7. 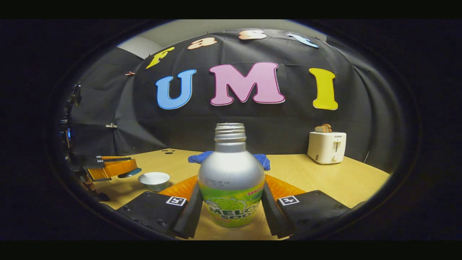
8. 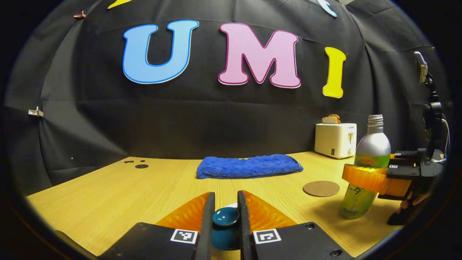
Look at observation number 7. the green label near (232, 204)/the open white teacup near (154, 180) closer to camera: the green label
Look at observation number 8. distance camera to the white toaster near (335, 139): 525 millimeters
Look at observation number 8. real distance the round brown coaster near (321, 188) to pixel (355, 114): 679 millimeters
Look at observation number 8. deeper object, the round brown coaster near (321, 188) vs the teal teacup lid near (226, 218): the round brown coaster
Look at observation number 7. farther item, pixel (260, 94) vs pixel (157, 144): pixel (157, 144)
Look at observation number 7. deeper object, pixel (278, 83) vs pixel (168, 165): pixel (278, 83)
